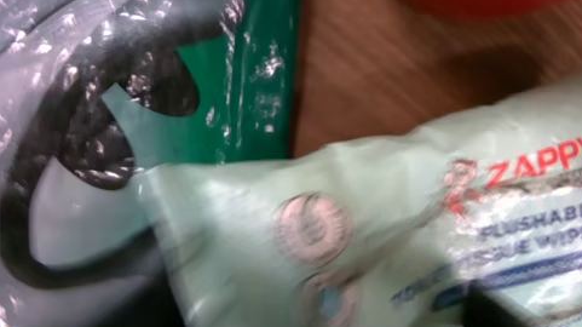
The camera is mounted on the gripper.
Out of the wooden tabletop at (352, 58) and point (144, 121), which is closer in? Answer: Point (144, 121)
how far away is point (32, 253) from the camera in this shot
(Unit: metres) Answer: 0.083m
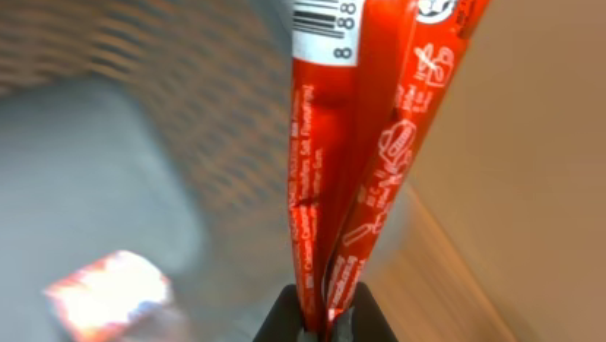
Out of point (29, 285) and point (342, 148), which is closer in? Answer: Point (342, 148)
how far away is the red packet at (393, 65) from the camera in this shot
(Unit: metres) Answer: 0.072m
